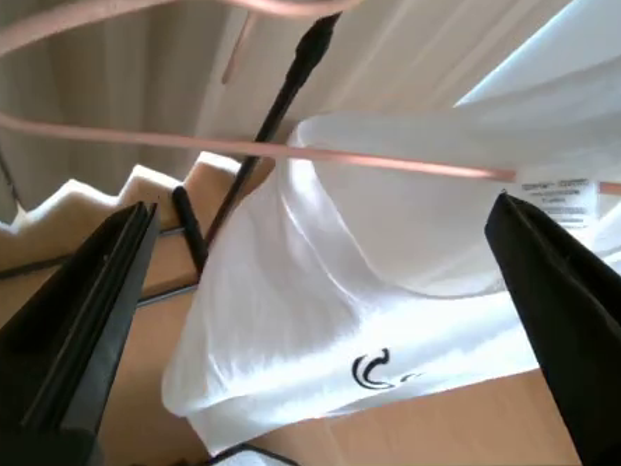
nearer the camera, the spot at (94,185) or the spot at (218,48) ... the spot at (218,48)
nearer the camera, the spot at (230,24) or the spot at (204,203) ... the spot at (230,24)
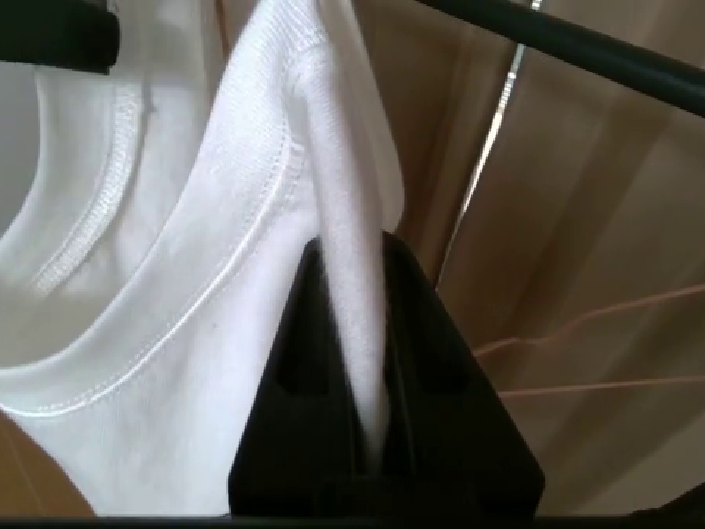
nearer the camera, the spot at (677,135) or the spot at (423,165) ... the spot at (677,135)
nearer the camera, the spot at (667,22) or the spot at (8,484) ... the spot at (667,22)
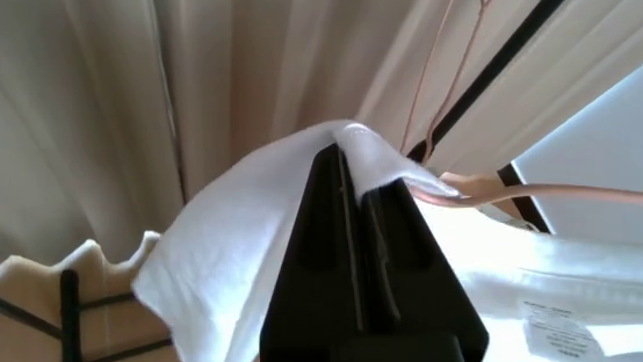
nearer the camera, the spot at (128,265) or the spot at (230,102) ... the spot at (230,102)
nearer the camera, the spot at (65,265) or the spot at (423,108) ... the spot at (423,108)
